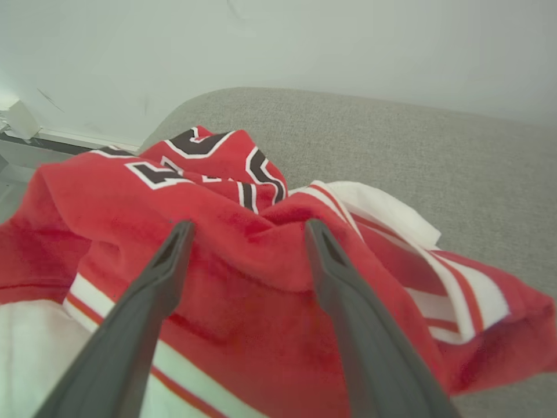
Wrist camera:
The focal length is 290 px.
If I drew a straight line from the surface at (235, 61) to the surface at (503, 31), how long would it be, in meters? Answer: Somewhere around 0.305 meters.
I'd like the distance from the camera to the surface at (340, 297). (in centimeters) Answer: 7.8 centimeters from the camera.
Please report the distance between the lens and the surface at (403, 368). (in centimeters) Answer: Approximately 6.1 centimeters.
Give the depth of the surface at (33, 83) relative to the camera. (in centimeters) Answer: Approximately 53.1 centimeters.
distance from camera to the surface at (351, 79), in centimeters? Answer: About 37.2 centimeters from the camera.
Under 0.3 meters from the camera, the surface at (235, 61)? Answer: Nope
